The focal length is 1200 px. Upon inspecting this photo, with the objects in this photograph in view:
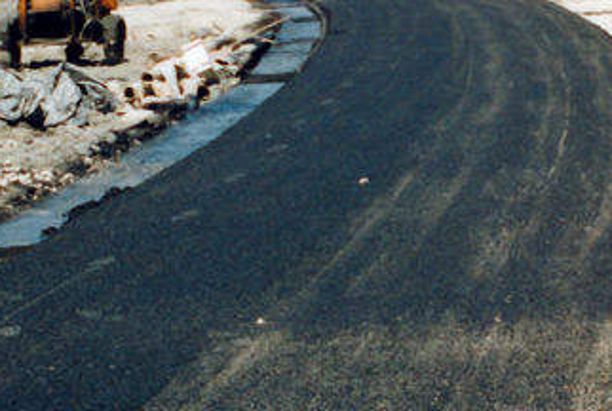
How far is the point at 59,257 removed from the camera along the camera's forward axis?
27.3 ft

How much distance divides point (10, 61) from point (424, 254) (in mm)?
10732

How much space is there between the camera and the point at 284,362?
20.6 ft

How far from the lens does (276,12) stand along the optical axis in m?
23.8

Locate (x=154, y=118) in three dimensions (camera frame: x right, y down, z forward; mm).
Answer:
(-1687, -968, 13472)

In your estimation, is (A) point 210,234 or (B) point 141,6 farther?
(B) point 141,6

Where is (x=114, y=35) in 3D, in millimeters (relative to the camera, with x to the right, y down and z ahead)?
(-2782, -2483, 17572)

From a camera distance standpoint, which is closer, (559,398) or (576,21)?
(559,398)

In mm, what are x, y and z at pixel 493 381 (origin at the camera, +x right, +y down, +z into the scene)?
(920, 863, 5886)

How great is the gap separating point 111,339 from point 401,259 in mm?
2068

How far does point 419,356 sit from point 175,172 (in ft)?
16.3

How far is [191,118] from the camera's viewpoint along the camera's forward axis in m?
13.7

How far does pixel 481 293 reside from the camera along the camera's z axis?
7.13 m

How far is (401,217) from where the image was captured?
346 inches

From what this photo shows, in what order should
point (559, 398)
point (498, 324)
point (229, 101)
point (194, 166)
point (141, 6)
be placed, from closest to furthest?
point (559, 398)
point (498, 324)
point (194, 166)
point (229, 101)
point (141, 6)

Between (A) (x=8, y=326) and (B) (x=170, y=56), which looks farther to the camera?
(B) (x=170, y=56)

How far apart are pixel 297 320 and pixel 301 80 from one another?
8.72 m

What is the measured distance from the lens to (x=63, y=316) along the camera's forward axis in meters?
7.14

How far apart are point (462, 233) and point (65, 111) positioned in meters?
6.27

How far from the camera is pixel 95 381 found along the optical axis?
6.16m

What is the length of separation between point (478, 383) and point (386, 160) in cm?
487

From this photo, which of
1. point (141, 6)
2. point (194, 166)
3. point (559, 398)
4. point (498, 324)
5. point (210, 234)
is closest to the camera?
point (559, 398)

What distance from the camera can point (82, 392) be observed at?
602 centimetres
